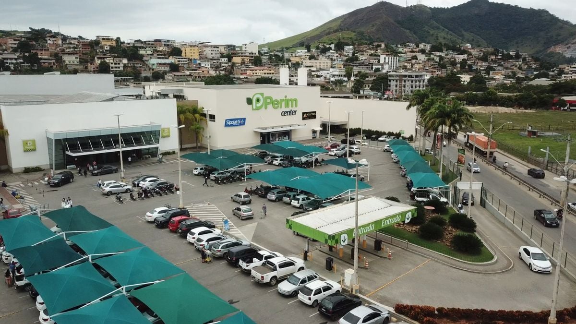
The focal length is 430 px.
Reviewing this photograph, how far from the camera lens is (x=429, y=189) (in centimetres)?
4081

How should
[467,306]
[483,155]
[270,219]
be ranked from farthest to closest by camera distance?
1. [483,155]
2. [270,219]
3. [467,306]

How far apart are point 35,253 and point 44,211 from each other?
13.5 m

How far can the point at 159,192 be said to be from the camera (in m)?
41.5

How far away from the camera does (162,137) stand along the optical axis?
60875 mm

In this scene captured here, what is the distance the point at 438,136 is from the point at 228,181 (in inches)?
1324

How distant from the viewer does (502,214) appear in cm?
3697

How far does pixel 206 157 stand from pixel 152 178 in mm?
6787

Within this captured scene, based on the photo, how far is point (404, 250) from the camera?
2883cm

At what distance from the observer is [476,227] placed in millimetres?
33531

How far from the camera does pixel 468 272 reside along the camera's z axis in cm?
2581

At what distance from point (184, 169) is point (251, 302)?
111 feet

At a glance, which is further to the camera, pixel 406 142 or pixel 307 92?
pixel 307 92

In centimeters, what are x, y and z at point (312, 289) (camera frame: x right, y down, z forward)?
(121, 634, 2122)

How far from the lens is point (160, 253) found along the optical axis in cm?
2784

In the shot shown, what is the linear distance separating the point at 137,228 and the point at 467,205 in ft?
97.8

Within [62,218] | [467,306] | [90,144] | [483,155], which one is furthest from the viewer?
[483,155]

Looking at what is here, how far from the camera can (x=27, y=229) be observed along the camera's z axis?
26.0m

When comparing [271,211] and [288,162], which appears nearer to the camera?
[271,211]

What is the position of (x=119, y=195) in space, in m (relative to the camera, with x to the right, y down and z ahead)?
(-16.19, 3.18, 40.84)

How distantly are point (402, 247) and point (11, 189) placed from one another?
127 feet

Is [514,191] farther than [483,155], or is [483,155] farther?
[483,155]

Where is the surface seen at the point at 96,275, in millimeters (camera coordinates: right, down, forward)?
(-9213, 5456, 20500)
